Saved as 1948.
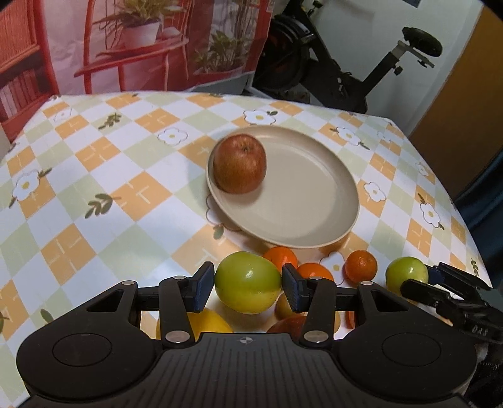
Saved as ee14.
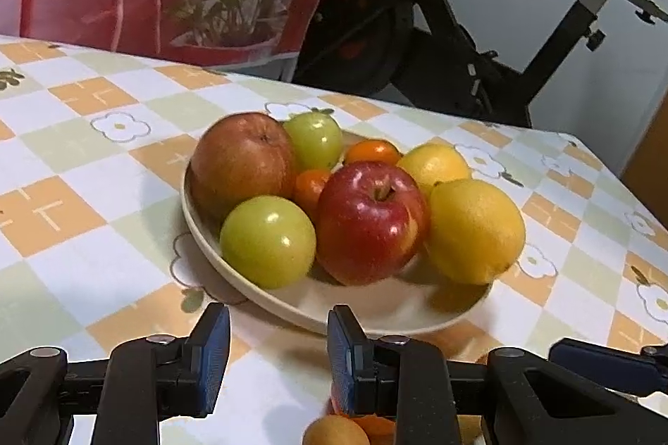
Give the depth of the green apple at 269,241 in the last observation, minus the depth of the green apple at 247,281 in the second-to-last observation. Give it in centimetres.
10.8
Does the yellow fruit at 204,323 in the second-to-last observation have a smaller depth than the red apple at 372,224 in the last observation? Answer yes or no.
Yes.
